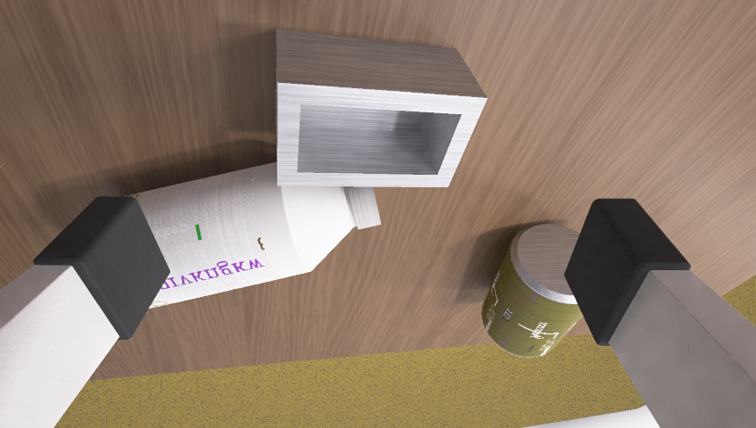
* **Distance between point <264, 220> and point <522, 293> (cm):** 21 centimeters
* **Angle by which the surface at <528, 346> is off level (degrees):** 23 deg
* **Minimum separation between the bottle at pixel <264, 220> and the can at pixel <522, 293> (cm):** 13 centimeters
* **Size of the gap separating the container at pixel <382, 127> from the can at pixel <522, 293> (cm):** 13 centimeters
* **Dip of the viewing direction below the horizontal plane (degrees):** 40 deg
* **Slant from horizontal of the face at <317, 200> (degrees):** 68 deg
